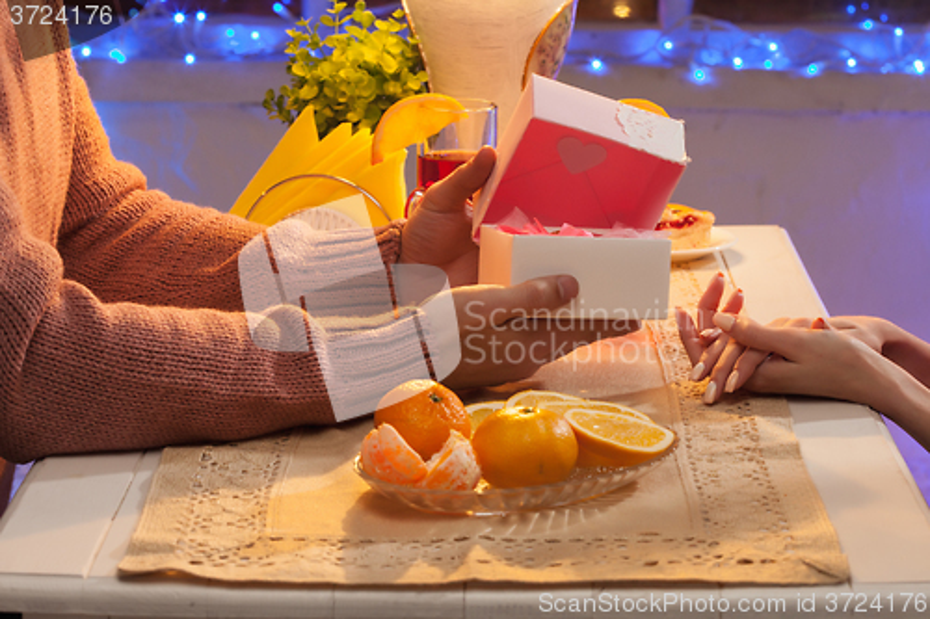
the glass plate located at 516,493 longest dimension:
7 in
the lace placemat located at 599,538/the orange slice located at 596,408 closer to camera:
the lace placemat
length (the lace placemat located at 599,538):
17 in
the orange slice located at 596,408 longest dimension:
3 in
